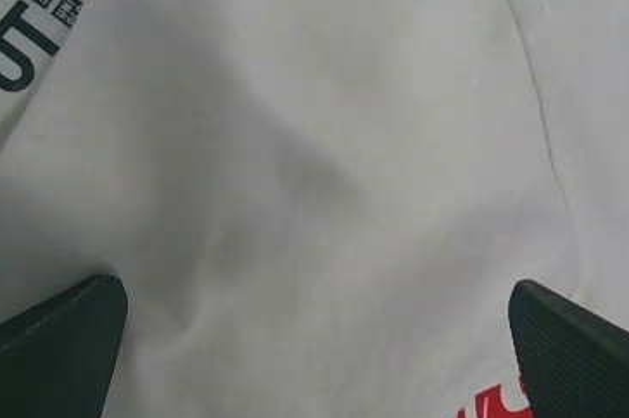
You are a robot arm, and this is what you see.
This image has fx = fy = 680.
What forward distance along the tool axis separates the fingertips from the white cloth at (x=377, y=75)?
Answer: 0.050 m.
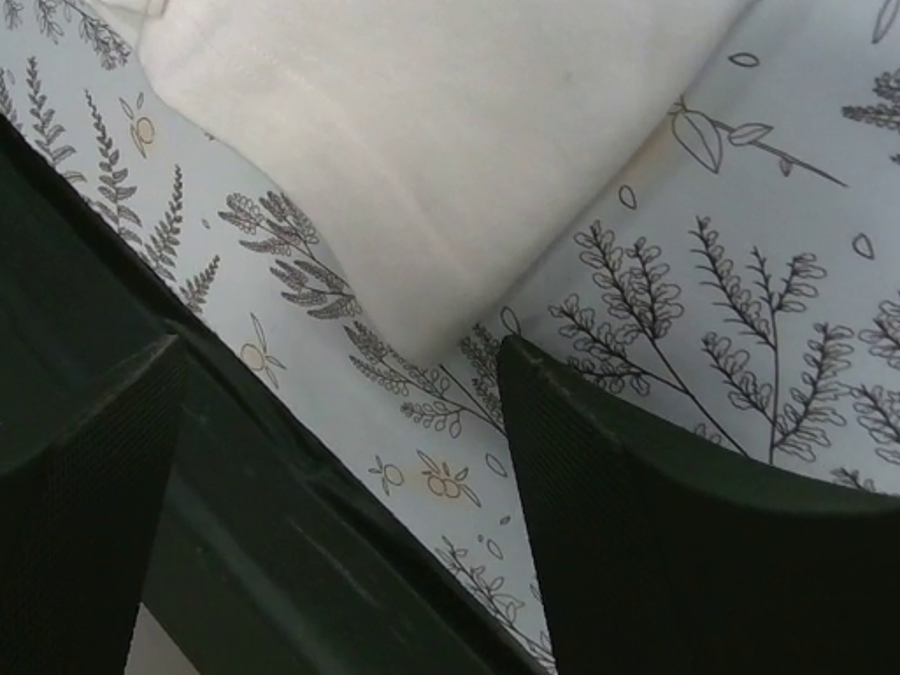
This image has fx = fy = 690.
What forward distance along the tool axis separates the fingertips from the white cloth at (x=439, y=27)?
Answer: 0.047 m.
